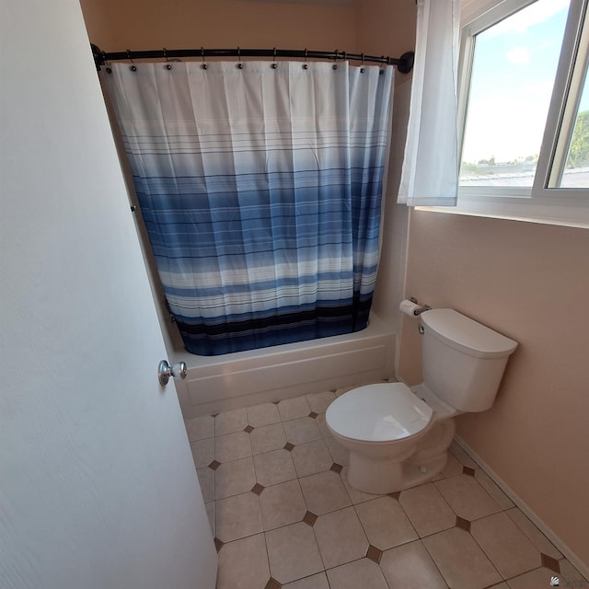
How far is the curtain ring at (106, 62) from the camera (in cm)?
132.3
